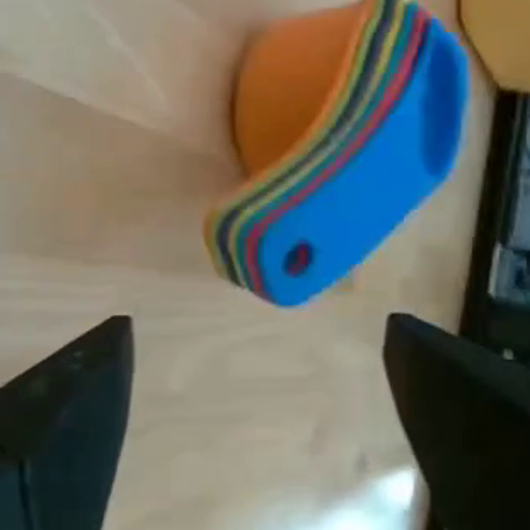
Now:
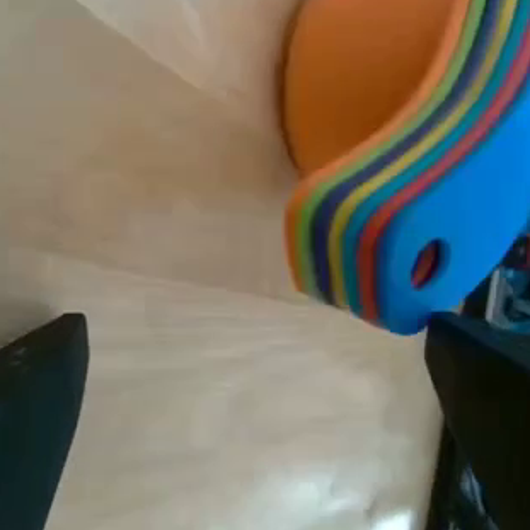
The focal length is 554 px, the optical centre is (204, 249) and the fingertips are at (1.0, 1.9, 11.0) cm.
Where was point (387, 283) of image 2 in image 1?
[267, 274]
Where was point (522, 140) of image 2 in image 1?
[388, 158]
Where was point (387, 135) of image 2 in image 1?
[279, 166]
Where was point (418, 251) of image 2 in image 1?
[287, 251]
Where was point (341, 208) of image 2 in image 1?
[235, 223]
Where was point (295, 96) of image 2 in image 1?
[240, 123]
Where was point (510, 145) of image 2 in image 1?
[376, 163]
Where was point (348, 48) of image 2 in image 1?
[273, 89]
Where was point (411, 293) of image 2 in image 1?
[289, 280]
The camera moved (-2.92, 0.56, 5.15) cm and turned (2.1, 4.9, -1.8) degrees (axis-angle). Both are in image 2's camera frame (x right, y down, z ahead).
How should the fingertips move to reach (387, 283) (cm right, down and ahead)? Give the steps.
Match in image 1: (267, 274)
Lens distortion: small
Corrected for the turn = (267, 274) rotated by (-2.1, -4.9, 1.8) degrees = (218, 295)
Disparity in x = 218 - 387 = -169 px
Pixels from centre = 218 - 204 = 14 px
Depth = (focal length × move right - pixels from centre × move ahead) / disparity = (554 × (-2.92) - 14 × 5.15) / (-169) = (-1617.68 - 72.1) / (-169) = -1689.78 / (-169) = 10.0 cm
Right of the camera = (x - centre x) × depth / focal length = (387 - 204) × 10.0 / 554 = 3.3 cm
Down from the camera = (y - centre y) × depth / focal length = (283 - 249) × 10.0 / 554 = 0.6 cm
Offset = (right, down, depth) - fingertips = (3.3, 0.6, 10.0) - (1.0, 1.9, 11.0) = (2.3, -1.3, -1.0) cm
Between the fingers? maybe
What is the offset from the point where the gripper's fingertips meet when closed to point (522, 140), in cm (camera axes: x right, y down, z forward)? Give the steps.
Match in image 1: (388, 158)
Lens distortion: small
Corrected for the turn = (388, 158) rotated by (-2.1, -4.9, 1.8) degrees = (338, 186)
Disparity in x = 338 - 522 = -184 px
Pixels from centre = 338 - 204 = 134 px
Depth = (focal length × move right - pixels from centre × move ahead) / disparity = (554 × (-2.92) - 134 × 5.15) / (-184) = (-1617.68 - 690.1) / (-184) = -2307.78 / (-184) = 12.5 cm
Right of the camera = (x - centre x) × depth / focal length = (522 - 204) × 12.5 / 554 = 7.2 cm
Down from the camera = (y - centre y) × depth / focal length = (140 - 249) × 12.5 / 554 = -2.5 cm
Offset = (right, down, depth) - fingertips = (7.2, -2.5, 12.5) - (1.0, 1.9, 11.0) = (6.2, -4.4, 1.5) cm
Between the fingers? no
